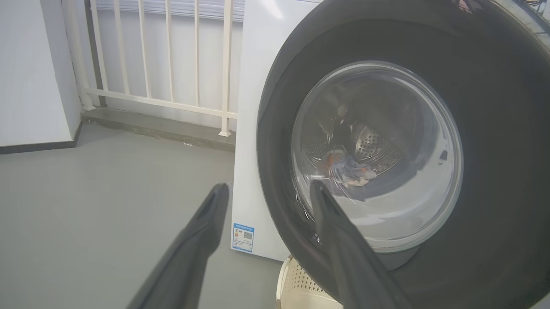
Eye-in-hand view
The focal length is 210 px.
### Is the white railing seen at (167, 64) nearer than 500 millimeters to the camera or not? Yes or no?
No.

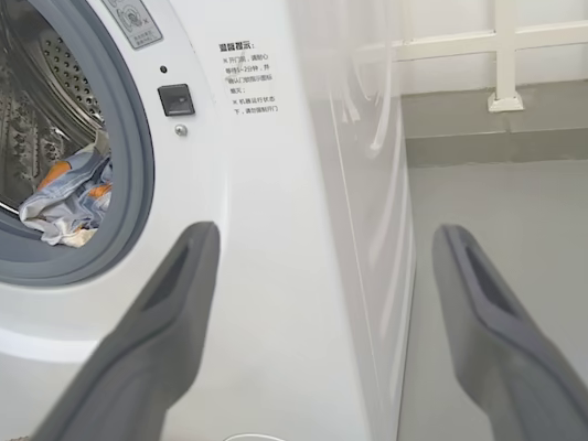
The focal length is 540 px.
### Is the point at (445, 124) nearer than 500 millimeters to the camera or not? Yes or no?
No.

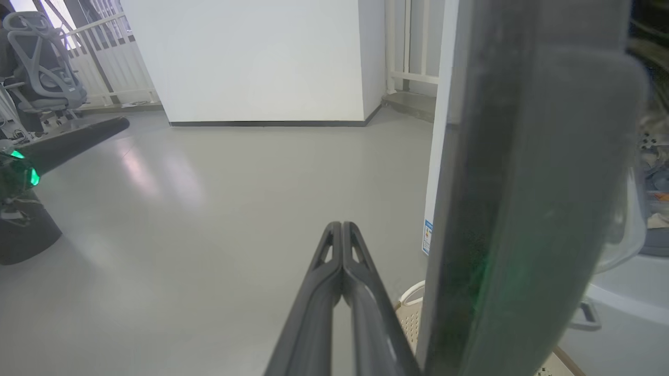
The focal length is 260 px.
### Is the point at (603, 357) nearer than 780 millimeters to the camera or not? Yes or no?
Yes.

